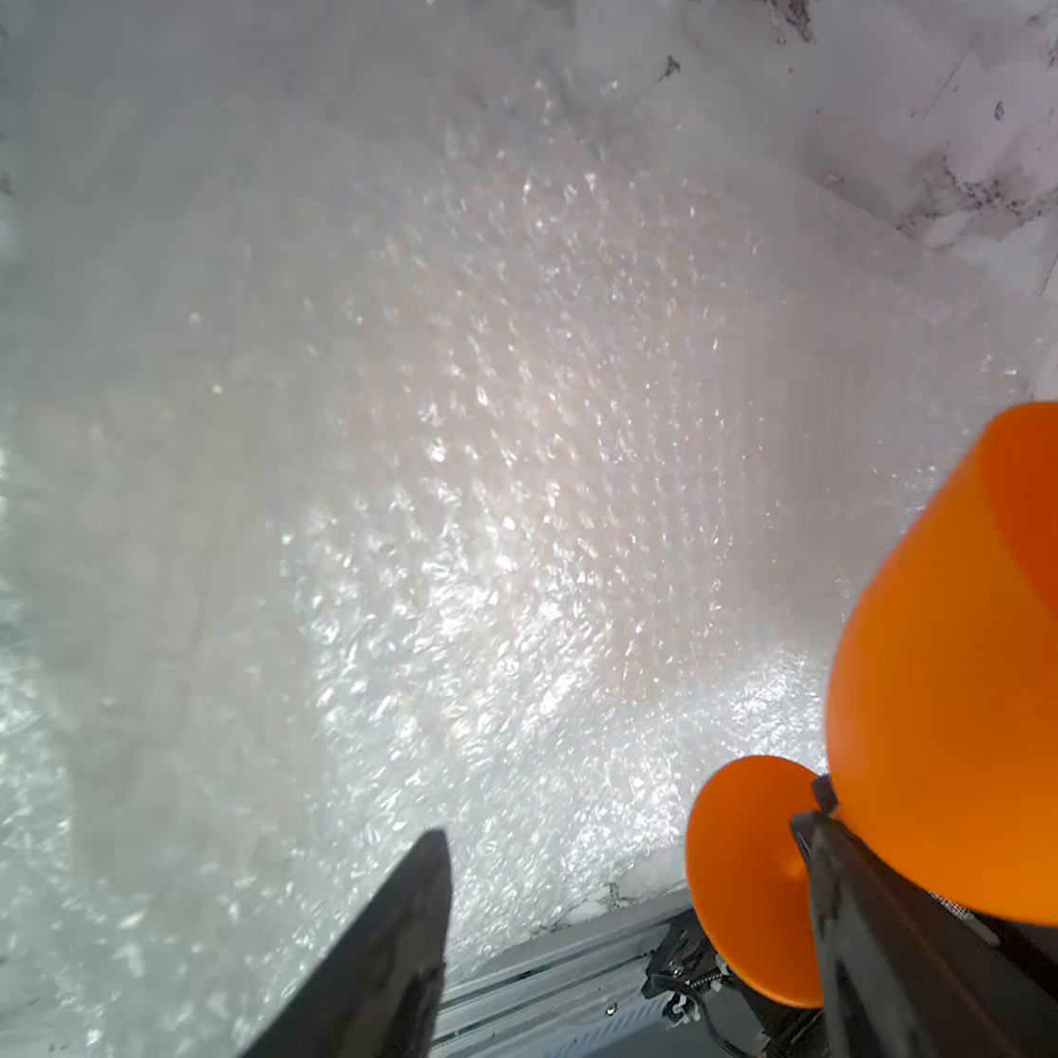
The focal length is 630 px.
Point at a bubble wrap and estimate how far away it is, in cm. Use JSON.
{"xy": [494, 419], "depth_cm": 18.1}
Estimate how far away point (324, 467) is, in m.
0.16
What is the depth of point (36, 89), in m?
0.11
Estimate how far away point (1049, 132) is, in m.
0.27
